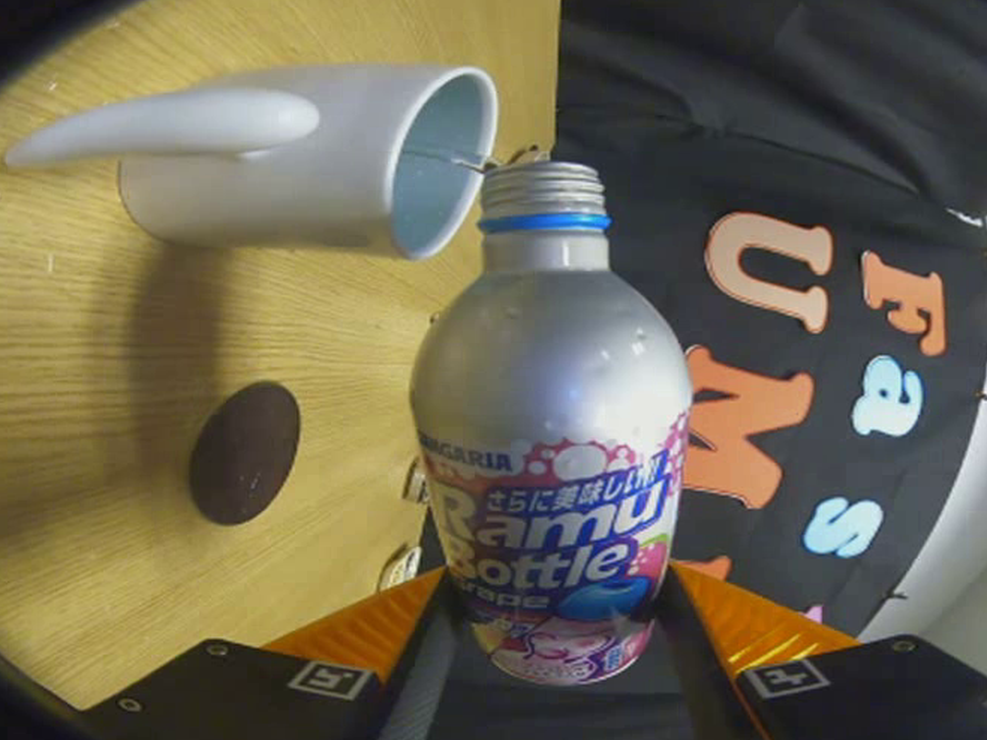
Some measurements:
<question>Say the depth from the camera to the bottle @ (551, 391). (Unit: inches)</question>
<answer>3.3 inches</answer>
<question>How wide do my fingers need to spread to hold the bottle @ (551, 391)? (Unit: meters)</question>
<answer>0.056 meters</answer>
